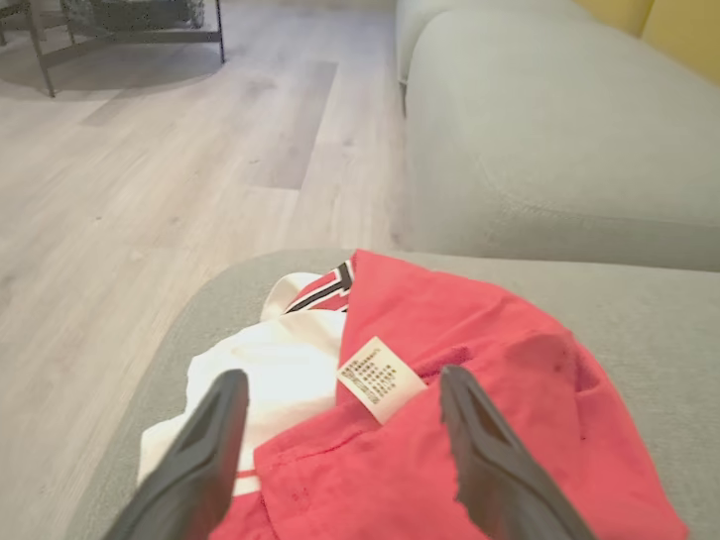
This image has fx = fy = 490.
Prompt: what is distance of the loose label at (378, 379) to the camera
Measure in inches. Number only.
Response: 8.1

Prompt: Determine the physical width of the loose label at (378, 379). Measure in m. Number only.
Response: 0.030

